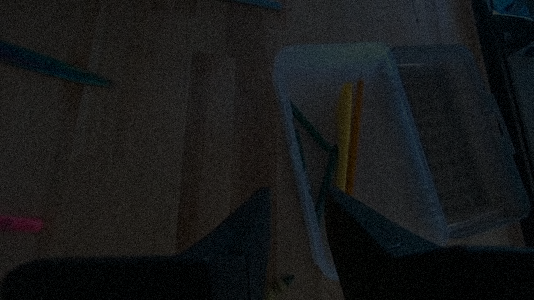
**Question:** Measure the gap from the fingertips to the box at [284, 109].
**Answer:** roughly 15.6 cm

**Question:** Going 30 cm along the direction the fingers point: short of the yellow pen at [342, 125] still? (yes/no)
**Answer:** no

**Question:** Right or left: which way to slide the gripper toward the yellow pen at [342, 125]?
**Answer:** right

